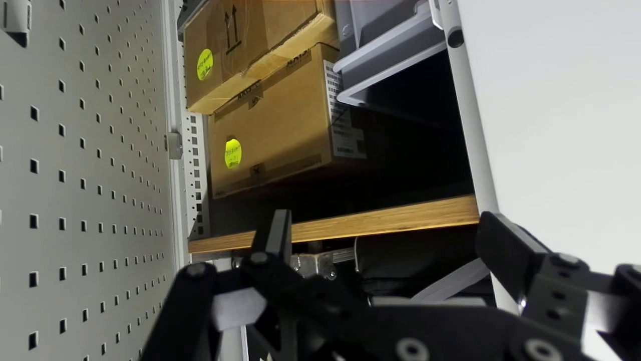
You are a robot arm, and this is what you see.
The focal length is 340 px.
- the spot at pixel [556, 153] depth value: 0.222 m
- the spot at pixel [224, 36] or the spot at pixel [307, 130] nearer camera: the spot at pixel [307, 130]
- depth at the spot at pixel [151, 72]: 0.636 m
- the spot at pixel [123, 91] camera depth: 0.461 m
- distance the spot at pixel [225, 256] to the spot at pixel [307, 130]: 0.375 m
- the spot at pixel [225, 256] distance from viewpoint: 0.760 m
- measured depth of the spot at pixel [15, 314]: 0.205 m
